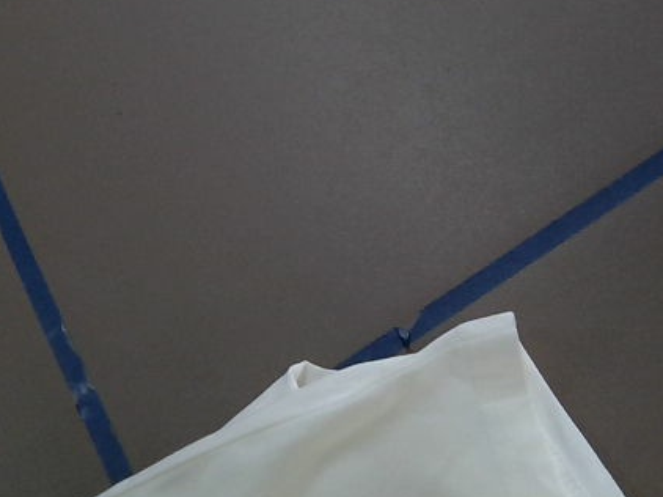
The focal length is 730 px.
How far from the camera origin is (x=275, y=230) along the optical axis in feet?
1.086

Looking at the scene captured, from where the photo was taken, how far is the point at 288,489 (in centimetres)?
26.7

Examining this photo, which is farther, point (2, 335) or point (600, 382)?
point (2, 335)

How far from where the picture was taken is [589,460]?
254 millimetres

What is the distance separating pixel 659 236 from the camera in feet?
0.941

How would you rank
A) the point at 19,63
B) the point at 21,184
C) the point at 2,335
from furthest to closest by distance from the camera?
the point at 19,63 → the point at 21,184 → the point at 2,335

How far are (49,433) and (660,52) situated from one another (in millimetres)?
316

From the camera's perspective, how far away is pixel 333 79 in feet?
1.188

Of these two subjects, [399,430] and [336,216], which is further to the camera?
[336,216]

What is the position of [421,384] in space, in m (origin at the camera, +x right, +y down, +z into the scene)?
(0.034, 0.052, 0.273)

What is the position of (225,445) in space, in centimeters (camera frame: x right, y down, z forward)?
(-4.0, 7.5, 27.7)

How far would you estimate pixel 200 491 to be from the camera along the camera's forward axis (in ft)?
0.898

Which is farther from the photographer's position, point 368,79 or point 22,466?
point 368,79

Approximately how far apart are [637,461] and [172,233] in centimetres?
22.1

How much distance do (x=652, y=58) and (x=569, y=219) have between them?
0.296 ft

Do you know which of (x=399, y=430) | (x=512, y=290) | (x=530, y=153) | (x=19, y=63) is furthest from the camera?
(x=19, y=63)

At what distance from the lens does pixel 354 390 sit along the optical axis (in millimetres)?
279

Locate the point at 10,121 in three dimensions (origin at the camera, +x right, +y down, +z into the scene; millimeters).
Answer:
(-171, -67, 401)

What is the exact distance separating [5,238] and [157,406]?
12.7 centimetres

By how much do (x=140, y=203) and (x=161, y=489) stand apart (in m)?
0.140

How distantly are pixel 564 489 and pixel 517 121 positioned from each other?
16.3 centimetres

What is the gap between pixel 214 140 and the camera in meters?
0.362

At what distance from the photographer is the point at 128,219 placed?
353 millimetres
